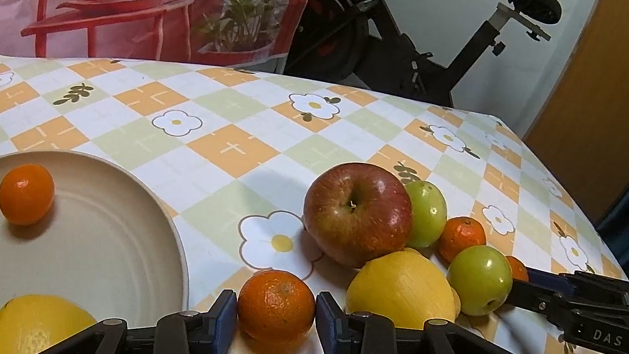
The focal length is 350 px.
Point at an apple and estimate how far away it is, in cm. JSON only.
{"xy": [357, 205], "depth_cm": 19.0}
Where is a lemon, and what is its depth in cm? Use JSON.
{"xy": [31, 323], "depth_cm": 9.6}
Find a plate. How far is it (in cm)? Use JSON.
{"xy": [106, 249], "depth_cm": 18.2}
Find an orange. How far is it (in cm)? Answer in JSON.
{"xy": [26, 188], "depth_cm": 16.3}
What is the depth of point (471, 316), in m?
0.211
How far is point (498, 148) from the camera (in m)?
0.435
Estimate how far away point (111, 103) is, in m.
0.295
